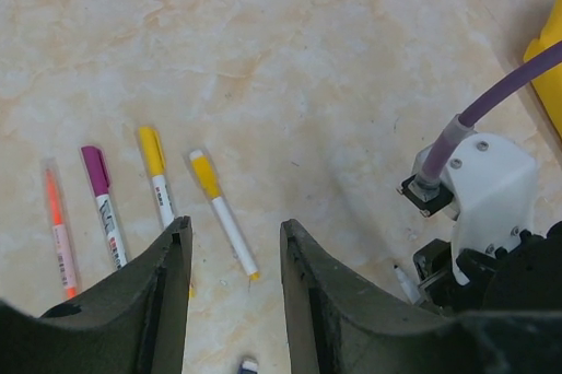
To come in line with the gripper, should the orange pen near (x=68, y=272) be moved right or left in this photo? Right.
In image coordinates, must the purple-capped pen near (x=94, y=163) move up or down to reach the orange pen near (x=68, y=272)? Down.
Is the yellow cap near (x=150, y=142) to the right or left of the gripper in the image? Left.
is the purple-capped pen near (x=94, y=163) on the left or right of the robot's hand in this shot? Left.
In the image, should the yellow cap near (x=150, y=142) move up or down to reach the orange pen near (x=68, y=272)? Down.
